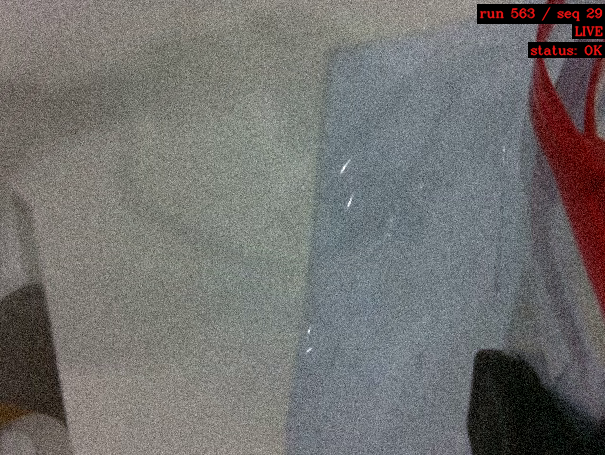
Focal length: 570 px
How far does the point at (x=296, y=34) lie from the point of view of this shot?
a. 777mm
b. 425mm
b
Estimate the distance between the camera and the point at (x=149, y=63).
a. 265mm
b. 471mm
b
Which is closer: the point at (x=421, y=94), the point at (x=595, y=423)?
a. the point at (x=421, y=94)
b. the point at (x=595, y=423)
b
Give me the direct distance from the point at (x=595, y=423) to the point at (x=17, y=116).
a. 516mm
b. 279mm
a
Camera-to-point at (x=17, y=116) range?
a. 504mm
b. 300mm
a
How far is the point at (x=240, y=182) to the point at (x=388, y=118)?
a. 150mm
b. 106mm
b
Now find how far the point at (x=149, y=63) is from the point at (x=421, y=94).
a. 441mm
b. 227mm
b
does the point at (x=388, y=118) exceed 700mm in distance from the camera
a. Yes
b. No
b
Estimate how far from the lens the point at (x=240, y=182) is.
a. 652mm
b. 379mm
b
